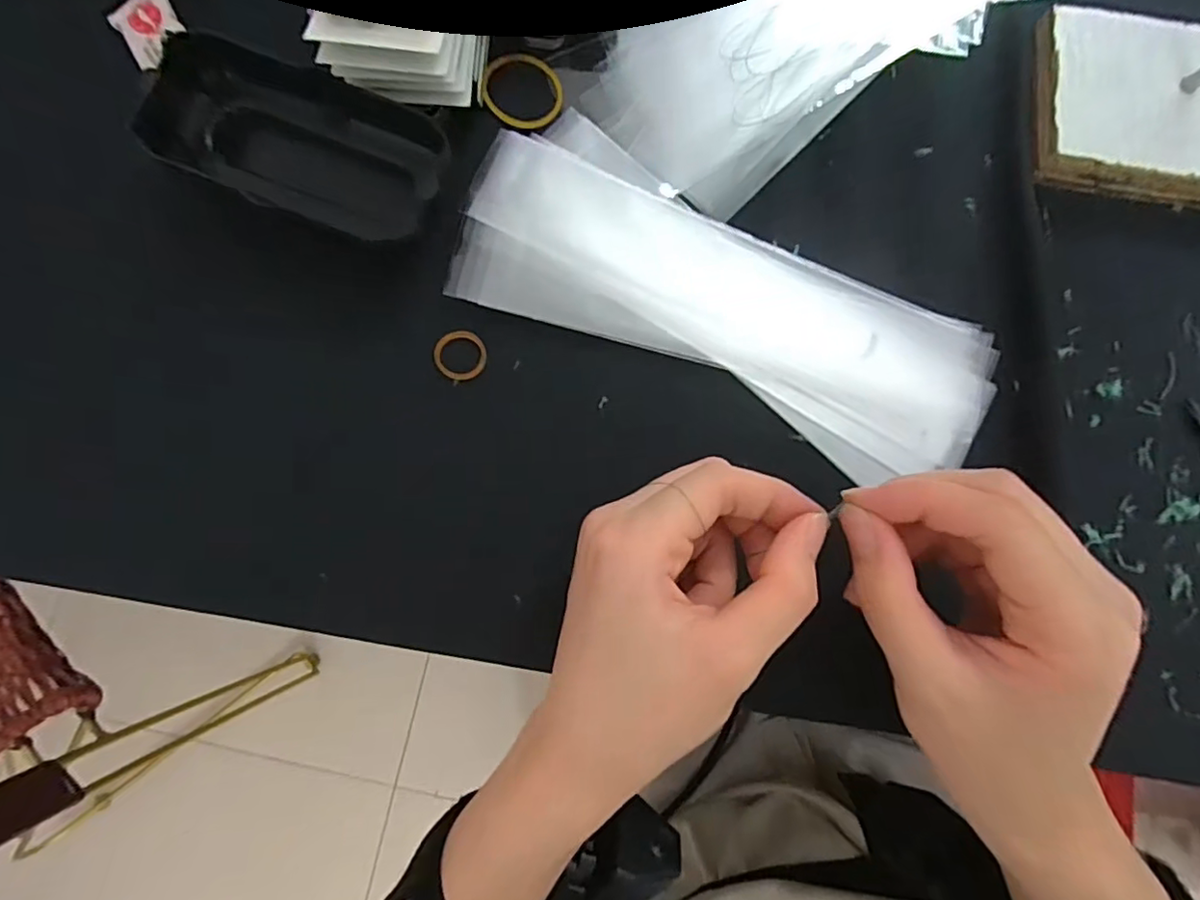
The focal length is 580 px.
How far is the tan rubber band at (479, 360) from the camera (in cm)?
22.9
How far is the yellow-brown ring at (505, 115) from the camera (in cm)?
24.3
